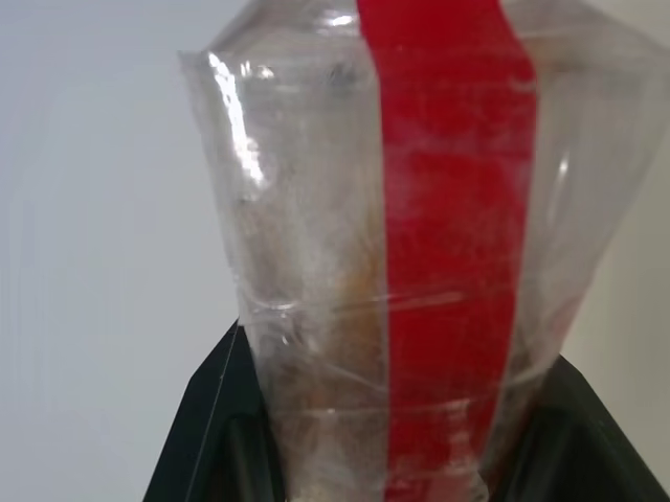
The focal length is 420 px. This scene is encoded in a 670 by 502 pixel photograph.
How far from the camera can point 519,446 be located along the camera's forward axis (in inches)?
2.63

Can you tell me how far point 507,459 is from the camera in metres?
0.067

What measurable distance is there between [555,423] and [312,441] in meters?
0.039

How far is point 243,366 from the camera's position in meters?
0.067

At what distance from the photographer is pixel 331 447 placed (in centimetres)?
6.4

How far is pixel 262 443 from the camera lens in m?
0.064

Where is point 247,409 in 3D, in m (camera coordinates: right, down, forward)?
(-0.013, 0.023, 0.061)

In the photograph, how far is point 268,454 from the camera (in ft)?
0.213

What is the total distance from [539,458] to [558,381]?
0.013 metres

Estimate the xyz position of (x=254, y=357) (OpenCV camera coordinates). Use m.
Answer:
(-0.013, 0.017, 0.067)

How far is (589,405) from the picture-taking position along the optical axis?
0.068 meters

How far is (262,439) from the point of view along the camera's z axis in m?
0.063

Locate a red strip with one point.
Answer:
(450, 210)
